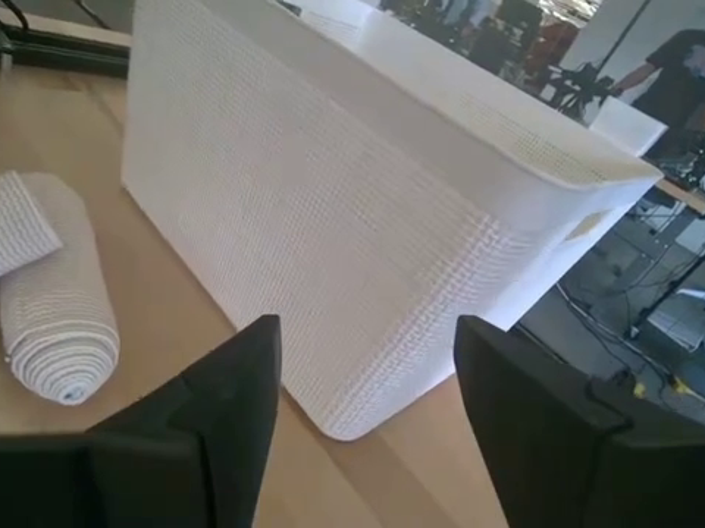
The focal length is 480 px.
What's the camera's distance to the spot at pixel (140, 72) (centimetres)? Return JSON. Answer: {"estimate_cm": 34.6}
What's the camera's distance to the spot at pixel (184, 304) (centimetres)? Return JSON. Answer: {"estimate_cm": 35.9}
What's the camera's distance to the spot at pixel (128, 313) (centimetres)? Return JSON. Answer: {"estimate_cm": 32.7}
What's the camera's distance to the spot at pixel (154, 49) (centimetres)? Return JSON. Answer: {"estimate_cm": 32.6}
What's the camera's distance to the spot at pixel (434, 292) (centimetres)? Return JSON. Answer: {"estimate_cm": 23.6}
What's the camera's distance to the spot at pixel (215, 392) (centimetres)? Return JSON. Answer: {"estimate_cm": 6.9}
